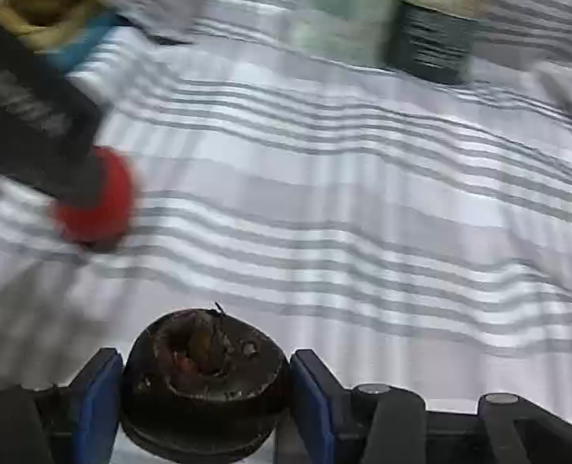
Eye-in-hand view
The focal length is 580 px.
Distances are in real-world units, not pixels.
- How far do you reckon the spot at [438, 286] is from the spot at [467, 392]?
- About 0.048 m apart.
- How much more distant than the spot at [438, 286] is the spot at [552, 191]?
- About 0.063 m further away.
- Could you estimate how far the spot at [467, 392] is from the camera?
- 0.182 m or so.
- What's the camera's distance to the spot at [433, 10]?
- It's about 0.335 m away.
- The spot at [456, 208]: more than 0.6 m from the lens or not?
- nope
- What's the camera depth reading for the spot at [146, 189]?
- Somewhere near 0.231 m.
- how far away is the spot at [150, 404] from the camera in this shot
- 0.124 m.
